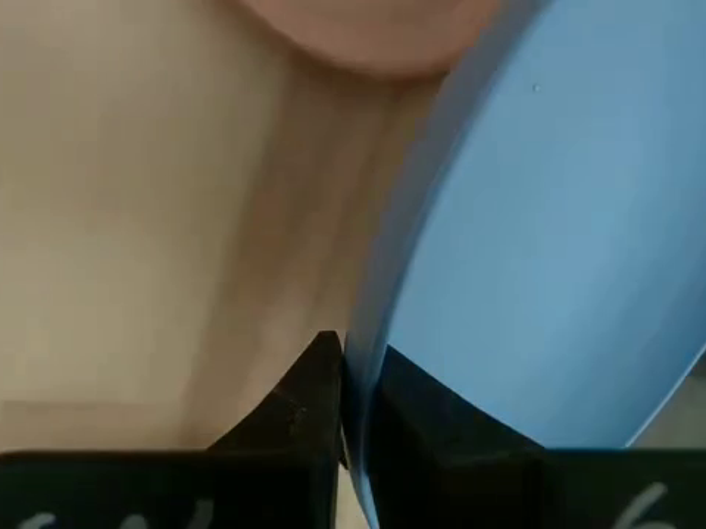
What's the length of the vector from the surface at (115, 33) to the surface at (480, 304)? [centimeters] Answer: 13.0 centimeters
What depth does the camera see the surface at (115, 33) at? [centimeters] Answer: 13.4 centimeters
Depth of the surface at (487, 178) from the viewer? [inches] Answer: 4.4 inches
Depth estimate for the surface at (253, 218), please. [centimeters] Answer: 17.9 centimeters
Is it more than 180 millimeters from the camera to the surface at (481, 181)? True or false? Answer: false
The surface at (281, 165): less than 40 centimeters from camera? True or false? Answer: true
